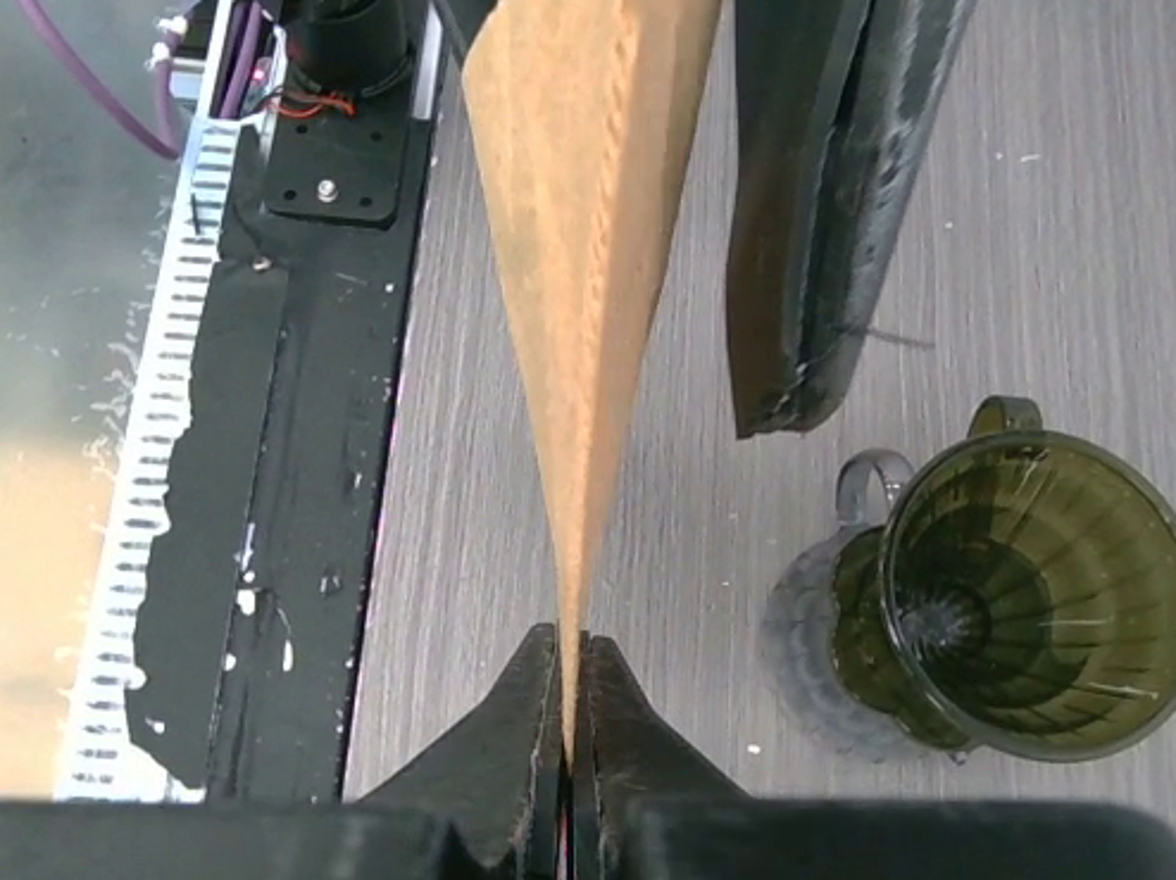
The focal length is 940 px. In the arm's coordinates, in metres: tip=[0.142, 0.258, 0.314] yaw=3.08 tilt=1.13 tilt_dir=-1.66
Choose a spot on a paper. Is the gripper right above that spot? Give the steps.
Paper: pixel (584, 210)
Spot straight below the gripper: (541, 740)
Offset right in the image ≈ -0.002 m
Offset up in the image ≈ 0.033 m
Image right, in the arm's axes = (cos(yaw), sin(yaw)) = (cos(3.08), sin(3.08)) = (-0.998, 0.062)
Image up, in the arm's axes = (-sin(yaw), cos(yaw)) = (-0.062, -0.998)
Move = offset right * image right + offset up * image up = -0.002 * (-0.998, 0.062) + 0.033 * (-0.062, -0.998) = (0.000, -0.033) m
New position = tip + move = (0.142, 0.258) + (0.000, -0.033) = (0.142, 0.225) m
Length of the move = sqrt(0.000^2 + (-0.033)^2) = 0.033 m
Lined up (within 0.02 m)? 0.033 >= 0.02, so no
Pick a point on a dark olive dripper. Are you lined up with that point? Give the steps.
Dark olive dripper: pixel (1036, 591)
Spot straight below the gripper: (541, 740)
Offset right in the image ≈ 0.179 m
Offset up in the image ≈ 0.050 m
Image right, in the arm's axes = (cos(yaw), sin(yaw)) = (cos(3.08), sin(3.08)) = (-0.998, 0.062)
Image up, in the arm's axes = (-sin(yaw), cos(yaw)) = (-0.062, -0.998)
Move = offset right * image right + offset up * image up = 0.179 * (-0.998, 0.062) + 0.050 * (-0.062, -0.998) = (-0.182, -0.039) m
New position = tip + move = (0.142, 0.258) + (-0.182, -0.039) = (-0.040, 0.219) m
Length of the move = sqrt((-0.182)^2 + (-0.039)^2) = 0.186 m
Lined up (within 0.02 m)? 0.186 >= 0.02, so no
